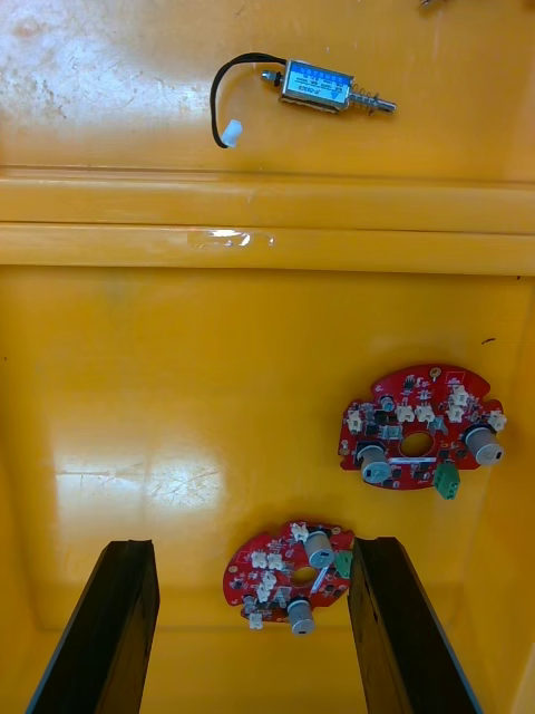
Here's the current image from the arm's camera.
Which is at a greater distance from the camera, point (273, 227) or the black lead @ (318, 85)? black lead @ (318, 85)
